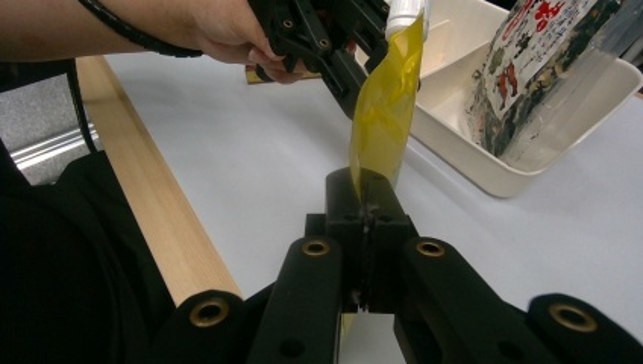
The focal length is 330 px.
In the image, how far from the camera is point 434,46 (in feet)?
1.311

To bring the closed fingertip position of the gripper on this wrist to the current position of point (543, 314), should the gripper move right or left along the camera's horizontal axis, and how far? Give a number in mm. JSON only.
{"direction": "right", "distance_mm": 30}

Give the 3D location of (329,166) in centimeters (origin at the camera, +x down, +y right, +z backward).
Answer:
(-1.6, 0.9, -34.4)

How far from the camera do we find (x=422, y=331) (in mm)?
69

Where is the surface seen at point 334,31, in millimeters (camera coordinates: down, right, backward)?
(-106, 9, -232)

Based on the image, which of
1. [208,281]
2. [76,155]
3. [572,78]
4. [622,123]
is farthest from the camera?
[76,155]

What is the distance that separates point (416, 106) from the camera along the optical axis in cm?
32.4

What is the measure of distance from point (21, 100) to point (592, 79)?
180.2 centimetres

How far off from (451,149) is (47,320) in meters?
0.366

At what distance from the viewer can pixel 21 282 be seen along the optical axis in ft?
0.823

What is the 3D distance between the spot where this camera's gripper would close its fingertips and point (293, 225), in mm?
197

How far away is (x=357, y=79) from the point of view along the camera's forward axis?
18.6 cm

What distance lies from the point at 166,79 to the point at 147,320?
0.977ft

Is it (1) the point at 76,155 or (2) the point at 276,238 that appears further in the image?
(1) the point at 76,155

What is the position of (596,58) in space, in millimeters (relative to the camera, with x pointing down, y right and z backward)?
(-78, 174, -207)

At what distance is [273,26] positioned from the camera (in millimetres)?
192

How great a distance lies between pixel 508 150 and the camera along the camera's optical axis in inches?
10.81

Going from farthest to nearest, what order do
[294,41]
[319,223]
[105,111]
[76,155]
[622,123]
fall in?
[76,155]
[105,111]
[622,123]
[294,41]
[319,223]

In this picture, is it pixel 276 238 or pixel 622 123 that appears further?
pixel 622 123

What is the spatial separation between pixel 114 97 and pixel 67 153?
3.245 feet

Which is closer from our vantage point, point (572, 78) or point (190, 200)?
point (572, 78)

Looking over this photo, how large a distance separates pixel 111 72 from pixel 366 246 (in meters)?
0.496

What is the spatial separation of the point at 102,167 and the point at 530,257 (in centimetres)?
45.6

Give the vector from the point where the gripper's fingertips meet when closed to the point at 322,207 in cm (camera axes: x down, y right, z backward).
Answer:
(1.8, -0.8, -20.2)

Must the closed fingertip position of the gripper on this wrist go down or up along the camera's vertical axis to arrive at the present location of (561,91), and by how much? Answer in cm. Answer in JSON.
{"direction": "up", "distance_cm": 6.9}

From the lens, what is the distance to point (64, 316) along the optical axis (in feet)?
0.830

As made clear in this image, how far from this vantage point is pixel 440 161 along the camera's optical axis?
344 mm
